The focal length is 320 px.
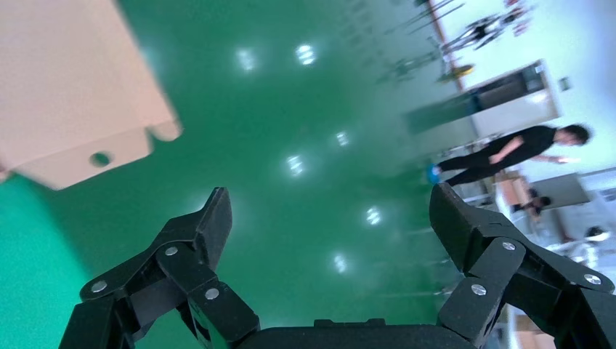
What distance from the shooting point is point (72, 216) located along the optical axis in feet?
1.376

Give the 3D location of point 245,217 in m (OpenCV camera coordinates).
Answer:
(-0.132, 0.082, 0.652)

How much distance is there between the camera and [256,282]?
63.5cm

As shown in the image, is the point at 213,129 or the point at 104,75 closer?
the point at 104,75

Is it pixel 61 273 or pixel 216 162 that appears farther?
pixel 216 162

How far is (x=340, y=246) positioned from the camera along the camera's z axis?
882 mm

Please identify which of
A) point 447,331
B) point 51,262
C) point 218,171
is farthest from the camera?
point 218,171

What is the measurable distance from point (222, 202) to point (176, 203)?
1.464 feet

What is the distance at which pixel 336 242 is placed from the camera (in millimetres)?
871

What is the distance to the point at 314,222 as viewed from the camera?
2.684 ft

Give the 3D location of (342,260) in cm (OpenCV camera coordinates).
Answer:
(8.9, 22.8, 87.5)

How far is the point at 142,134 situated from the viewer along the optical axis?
1.523 feet

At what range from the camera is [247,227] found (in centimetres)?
64.8

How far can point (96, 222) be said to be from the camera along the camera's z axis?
0.439 meters

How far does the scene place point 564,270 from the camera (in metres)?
0.091

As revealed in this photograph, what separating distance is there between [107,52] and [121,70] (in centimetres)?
2.9

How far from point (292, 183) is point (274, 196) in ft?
0.245

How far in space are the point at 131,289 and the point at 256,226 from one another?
585 mm

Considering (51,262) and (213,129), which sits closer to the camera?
(51,262)

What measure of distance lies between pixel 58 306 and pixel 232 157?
36.9 centimetres

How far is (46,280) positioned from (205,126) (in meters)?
0.345

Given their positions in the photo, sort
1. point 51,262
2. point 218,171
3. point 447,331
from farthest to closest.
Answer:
point 218,171 > point 51,262 > point 447,331

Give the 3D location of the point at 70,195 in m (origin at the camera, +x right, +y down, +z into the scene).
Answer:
(-0.324, 0.024, 0.425)
